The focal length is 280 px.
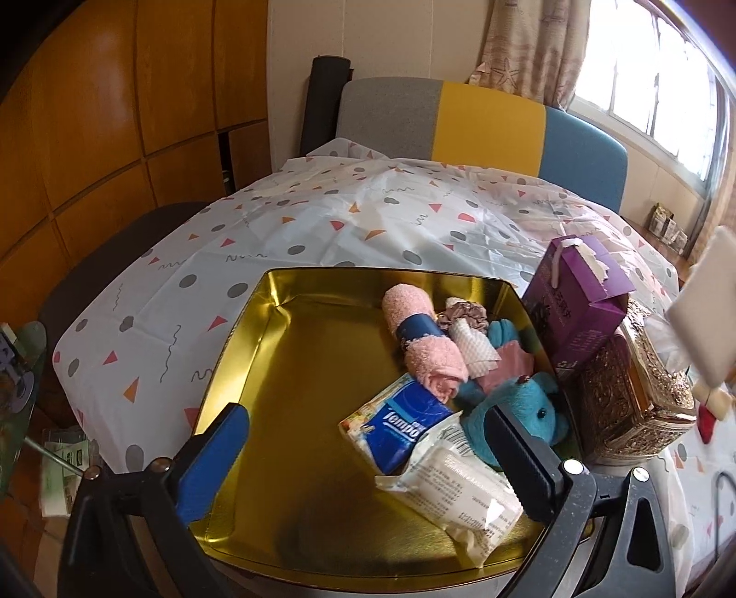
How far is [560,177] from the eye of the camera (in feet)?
2.328

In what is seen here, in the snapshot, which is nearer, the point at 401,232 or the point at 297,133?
the point at 401,232

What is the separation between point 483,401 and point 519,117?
0.991 m

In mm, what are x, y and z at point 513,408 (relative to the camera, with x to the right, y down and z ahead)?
(103, 61, 172)

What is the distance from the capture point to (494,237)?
49.3cm

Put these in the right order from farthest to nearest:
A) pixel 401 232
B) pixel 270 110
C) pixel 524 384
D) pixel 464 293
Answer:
pixel 270 110, pixel 401 232, pixel 464 293, pixel 524 384

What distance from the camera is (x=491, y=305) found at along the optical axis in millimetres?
313

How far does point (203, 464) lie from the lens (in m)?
0.069

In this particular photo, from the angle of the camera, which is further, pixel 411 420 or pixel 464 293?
pixel 464 293

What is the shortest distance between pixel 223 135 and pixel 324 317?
3.804 ft

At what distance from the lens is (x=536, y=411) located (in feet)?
0.557

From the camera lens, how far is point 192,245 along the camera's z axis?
0.450 metres

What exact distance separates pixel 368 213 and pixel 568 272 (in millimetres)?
359

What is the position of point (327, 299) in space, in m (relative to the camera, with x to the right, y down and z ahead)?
(-0.044, -0.025, 0.326)

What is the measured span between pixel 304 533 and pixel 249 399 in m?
0.130

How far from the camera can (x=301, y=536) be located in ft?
0.506

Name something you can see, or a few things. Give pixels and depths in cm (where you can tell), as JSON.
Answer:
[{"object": "teal plush", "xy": [525, 410], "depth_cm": 16.8}, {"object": "sponge", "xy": [704, 318]}, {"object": "scrunchie", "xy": [465, 313], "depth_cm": 26.8}, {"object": "white packet", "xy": [456, 497], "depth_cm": 14.6}, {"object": "colour-block chair", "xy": [483, 124], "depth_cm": 72.6}, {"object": "blue tissue pack", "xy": [400, 428], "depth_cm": 19.2}]

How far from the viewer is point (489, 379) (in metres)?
0.218
